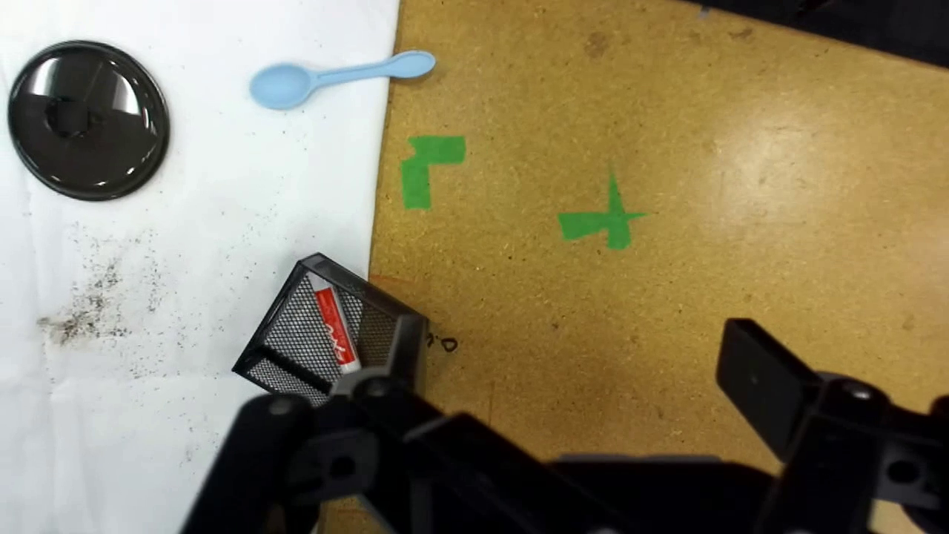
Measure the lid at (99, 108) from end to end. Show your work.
Physical size ~ 11.8 cm
Edge pixels: (34, 175), (142, 66)
Size in the image = sqrt((142 - 34)**2 + (175 - 66)**2) = 153 px
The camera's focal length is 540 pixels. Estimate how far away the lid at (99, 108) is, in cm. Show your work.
Depth = focal length * physical size / size in the image = 540 * 11.8 / 153 = 41.6 cm
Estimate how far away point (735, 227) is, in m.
0.463
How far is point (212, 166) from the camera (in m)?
0.435
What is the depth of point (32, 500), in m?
0.470
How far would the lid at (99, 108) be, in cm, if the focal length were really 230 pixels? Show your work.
Depth = focal length * physical size / size in the image = 230 * 11.8 / 153 = 17.7 cm
